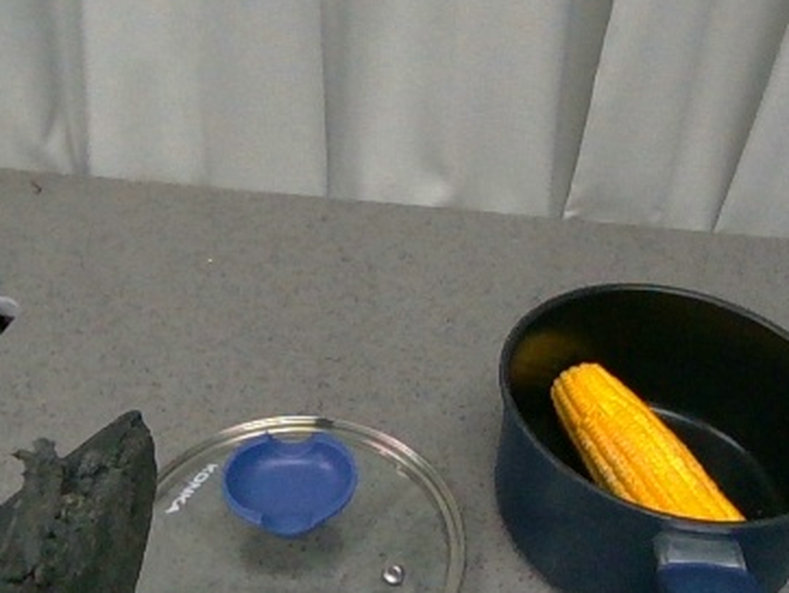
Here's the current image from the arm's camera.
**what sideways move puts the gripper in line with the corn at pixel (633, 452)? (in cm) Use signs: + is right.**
8.6

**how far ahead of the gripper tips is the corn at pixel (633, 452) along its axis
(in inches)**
9.4

